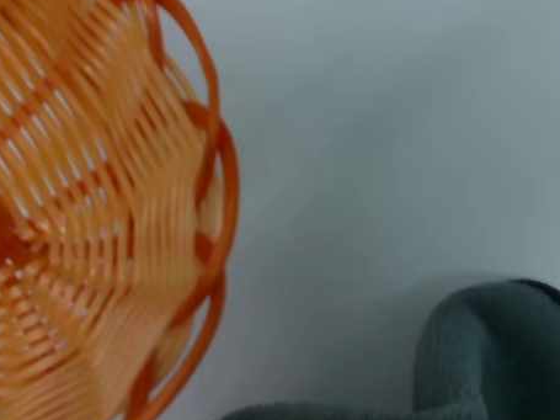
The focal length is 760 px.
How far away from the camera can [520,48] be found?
30.0cm

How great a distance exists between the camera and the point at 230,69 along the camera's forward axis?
0.294 m

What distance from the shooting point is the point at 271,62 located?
0.295m

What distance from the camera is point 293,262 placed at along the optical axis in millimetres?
288

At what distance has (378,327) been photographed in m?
0.287

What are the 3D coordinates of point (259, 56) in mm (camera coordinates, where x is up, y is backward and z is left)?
(60, -295, 8)

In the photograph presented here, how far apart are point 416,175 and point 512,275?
51mm

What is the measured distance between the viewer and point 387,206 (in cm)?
29.2

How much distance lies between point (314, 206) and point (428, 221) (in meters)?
0.044

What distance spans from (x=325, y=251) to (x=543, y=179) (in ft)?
0.288

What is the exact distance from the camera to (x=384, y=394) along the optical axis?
0.931ft

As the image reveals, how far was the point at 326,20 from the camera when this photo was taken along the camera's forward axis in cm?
29.8

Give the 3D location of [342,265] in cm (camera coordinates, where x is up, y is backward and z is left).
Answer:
(-2.1, -28.9, -2.4)

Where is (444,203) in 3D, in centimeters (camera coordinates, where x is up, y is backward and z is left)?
(0.2, -29.3, -6.3)

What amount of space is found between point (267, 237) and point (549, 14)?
0.463 ft

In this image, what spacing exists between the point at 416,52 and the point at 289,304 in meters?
0.110

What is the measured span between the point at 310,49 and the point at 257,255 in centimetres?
8.3

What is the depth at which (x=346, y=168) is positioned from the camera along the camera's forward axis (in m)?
0.293
